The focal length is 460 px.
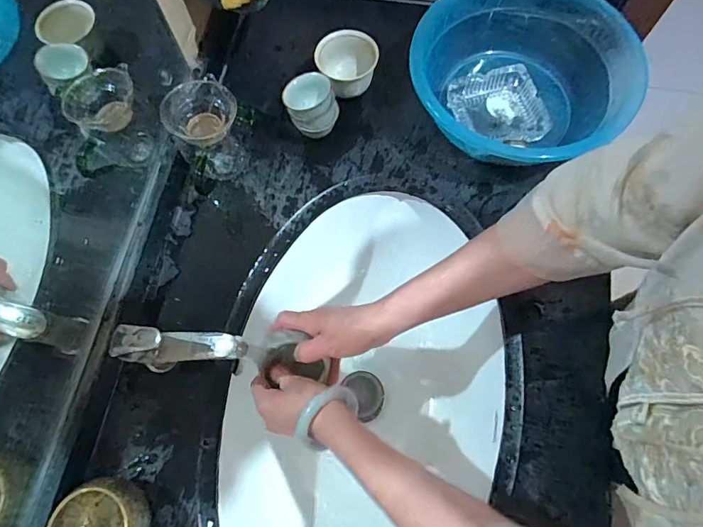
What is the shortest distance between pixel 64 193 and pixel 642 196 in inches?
25.16

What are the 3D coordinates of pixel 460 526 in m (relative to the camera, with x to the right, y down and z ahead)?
(0.078, 0.190, 0.337)

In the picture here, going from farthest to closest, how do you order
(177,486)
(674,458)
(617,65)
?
(617,65) > (177,486) > (674,458)

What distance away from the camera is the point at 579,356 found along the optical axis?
0.51m

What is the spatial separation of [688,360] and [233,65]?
1.990 ft

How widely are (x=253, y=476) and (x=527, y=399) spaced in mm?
395

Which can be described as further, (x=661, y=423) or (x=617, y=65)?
(x=617, y=65)

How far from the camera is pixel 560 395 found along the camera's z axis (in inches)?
19.83

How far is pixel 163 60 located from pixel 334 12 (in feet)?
0.87

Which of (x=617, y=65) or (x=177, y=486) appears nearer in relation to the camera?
(x=177, y=486)

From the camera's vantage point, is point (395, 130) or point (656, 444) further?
point (395, 130)

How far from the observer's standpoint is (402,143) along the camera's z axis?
1.971 ft

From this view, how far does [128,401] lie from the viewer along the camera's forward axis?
1.618 ft

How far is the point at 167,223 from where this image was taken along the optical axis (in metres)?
0.56

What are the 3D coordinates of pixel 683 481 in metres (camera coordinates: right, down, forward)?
(0.188, 0.124, 0.270)

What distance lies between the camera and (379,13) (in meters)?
0.67

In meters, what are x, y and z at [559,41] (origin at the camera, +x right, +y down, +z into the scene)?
(0.269, -0.289, 0.601)

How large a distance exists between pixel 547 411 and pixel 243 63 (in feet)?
1.93

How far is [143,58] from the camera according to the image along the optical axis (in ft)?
2.19

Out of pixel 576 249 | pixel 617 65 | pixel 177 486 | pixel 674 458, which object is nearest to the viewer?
pixel 674 458

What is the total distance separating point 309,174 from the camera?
0.59 metres

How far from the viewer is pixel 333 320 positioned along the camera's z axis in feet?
1.53

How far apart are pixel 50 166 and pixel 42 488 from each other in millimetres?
399
